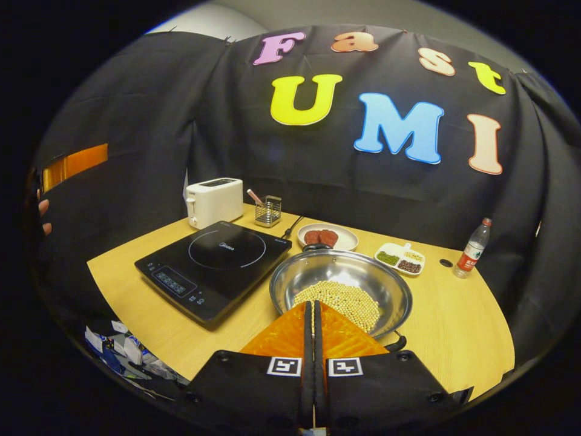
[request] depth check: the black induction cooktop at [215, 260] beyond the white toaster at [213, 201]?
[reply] no
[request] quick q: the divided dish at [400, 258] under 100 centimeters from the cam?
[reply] yes
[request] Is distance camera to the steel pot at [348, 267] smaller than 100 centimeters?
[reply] yes
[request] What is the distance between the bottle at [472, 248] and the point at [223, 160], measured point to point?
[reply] around 119.3 centimeters
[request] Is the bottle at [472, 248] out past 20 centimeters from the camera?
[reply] yes
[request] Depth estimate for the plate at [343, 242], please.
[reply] around 66.3 centimeters
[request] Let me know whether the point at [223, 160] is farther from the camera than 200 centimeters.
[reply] no
